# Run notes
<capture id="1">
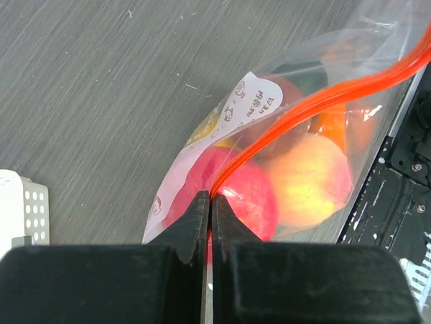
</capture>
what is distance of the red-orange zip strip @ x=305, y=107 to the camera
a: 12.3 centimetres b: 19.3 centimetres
a: 12.3 centimetres
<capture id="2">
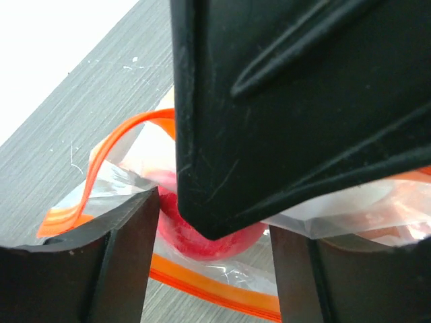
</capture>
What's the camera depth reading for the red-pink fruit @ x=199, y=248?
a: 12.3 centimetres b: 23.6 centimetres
a: 12.3 centimetres
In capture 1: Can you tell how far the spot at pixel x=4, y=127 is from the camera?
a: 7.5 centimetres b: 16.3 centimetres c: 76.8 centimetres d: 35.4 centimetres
d: 35.4 centimetres
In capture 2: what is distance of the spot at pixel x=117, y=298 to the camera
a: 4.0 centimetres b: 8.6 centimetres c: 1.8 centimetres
b: 8.6 centimetres
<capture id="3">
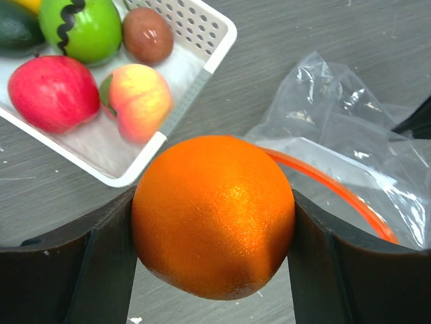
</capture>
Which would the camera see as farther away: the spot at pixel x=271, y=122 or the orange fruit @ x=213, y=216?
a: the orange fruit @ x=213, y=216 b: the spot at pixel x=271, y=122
b: the spot at pixel x=271, y=122
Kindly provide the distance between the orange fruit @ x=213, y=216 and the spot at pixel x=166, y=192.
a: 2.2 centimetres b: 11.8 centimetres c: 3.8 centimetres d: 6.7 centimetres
a: 2.2 centimetres
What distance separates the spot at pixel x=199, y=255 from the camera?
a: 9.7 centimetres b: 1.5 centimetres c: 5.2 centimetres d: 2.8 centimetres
a: 9.7 centimetres
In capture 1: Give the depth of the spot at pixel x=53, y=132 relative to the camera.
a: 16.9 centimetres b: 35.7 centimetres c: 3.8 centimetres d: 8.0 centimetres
b: 35.7 centimetres
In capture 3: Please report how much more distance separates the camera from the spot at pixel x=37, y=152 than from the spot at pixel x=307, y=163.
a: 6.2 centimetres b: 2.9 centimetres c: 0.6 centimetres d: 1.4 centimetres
a: 6.2 centimetres
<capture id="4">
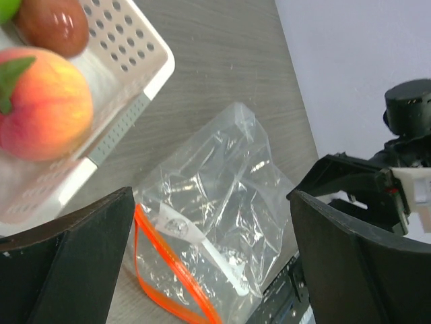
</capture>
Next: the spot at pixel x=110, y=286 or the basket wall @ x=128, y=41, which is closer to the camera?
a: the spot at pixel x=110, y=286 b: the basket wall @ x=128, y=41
a: the spot at pixel x=110, y=286
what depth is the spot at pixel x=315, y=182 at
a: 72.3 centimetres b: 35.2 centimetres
b: 35.2 centimetres
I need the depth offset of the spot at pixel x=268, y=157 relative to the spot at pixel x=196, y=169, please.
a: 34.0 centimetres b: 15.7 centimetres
b: 15.7 centimetres
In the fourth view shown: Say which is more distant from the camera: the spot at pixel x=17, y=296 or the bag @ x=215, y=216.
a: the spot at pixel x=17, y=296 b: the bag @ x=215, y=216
b: the bag @ x=215, y=216
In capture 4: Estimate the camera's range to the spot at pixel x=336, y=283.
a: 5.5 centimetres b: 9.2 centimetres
b: 9.2 centimetres
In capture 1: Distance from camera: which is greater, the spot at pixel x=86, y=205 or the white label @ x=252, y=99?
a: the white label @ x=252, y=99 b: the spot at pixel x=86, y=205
b: the spot at pixel x=86, y=205
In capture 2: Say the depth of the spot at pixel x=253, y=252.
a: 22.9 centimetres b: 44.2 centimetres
a: 22.9 centimetres
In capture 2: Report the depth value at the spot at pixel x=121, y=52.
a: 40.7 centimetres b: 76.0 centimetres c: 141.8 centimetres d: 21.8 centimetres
a: 40.7 centimetres
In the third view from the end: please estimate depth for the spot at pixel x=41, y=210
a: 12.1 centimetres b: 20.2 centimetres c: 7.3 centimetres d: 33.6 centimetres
d: 33.6 centimetres
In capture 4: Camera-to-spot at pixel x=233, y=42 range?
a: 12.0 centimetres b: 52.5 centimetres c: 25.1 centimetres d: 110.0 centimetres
b: 52.5 centimetres
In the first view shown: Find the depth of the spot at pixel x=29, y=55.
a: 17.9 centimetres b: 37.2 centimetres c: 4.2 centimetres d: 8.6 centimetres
b: 37.2 centimetres
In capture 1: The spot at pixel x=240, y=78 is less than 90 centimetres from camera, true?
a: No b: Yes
b: Yes
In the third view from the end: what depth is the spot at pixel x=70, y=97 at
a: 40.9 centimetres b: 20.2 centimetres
a: 40.9 centimetres
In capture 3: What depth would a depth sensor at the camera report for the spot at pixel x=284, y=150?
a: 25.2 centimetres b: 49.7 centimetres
a: 25.2 centimetres
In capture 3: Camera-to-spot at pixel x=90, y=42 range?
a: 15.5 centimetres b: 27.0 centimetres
b: 27.0 centimetres
